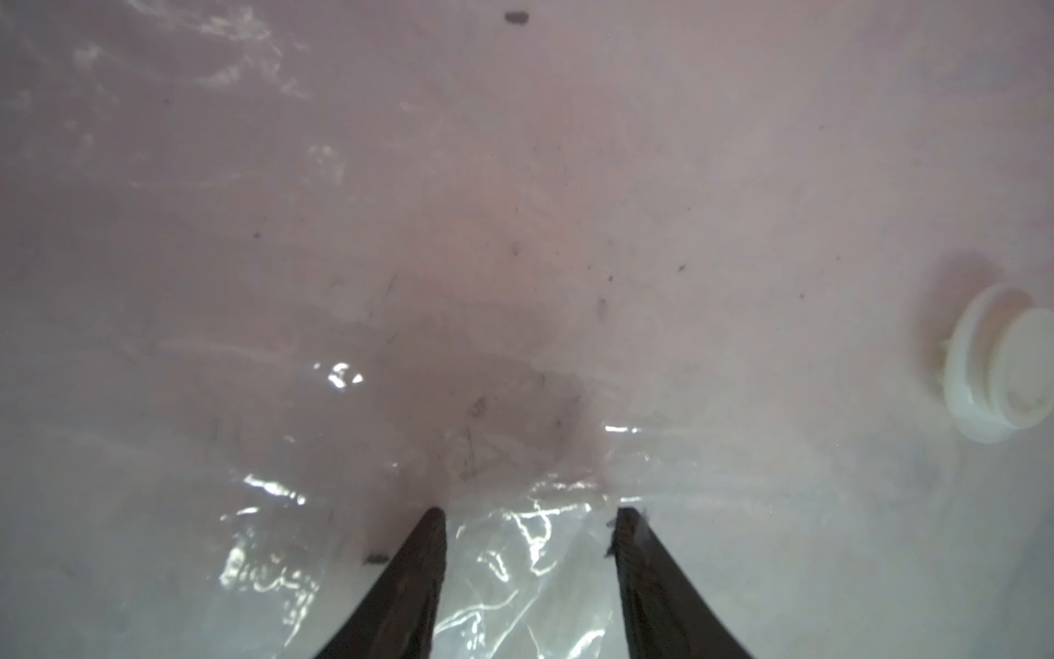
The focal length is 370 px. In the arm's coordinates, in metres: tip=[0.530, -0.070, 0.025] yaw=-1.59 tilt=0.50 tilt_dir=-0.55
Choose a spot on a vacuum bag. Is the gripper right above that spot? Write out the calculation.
Vacuum bag: pixel (489, 575)
Going straight down, the gripper lands at: (519, 517)
Gap right in the picture ≈ -0.008 m
Gap up in the picture ≈ -0.014 m
Picture right, in the arm's axes = (cos(yaw), sin(yaw)) = (cos(-1.59), sin(-1.59)) = (-0.019, -1.000)
Picture up, in the arm's axes = (-sin(yaw), cos(yaw)) = (1.000, -0.019)
Move = gap right · picture right + gap up · picture up = -0.008 · (-0.019, -1.000) + (-0.014) · (1.000, -0.019) = (-0.014, 0.008) m
New position = tip + move = (0.530, -0.070) + (-0.014, 0.008) = (0.516, -0.062) m
Distance to move = √((-0.014)² + 0.008²) = 0.016 m
Lined up (within 0.02 m)? 0.016 < 0.02, so yes
